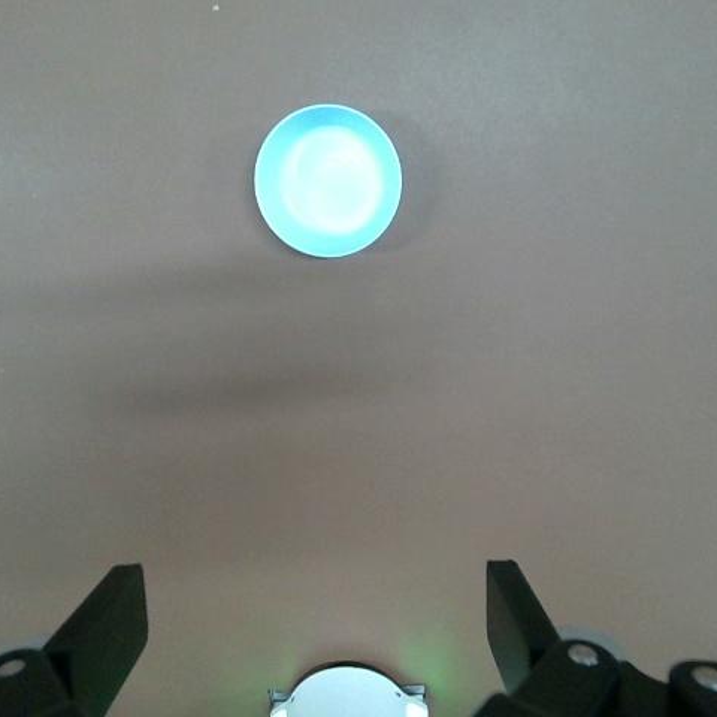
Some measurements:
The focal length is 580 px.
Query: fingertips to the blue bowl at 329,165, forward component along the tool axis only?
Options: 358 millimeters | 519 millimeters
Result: 358 millimeters
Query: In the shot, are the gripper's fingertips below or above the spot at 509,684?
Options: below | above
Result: above
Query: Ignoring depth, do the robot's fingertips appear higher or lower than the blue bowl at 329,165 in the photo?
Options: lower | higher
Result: lower
